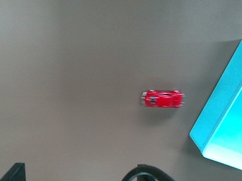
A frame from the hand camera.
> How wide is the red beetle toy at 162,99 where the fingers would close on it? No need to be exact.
0.05 meters.
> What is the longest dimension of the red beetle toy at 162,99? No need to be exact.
0.11 meters.
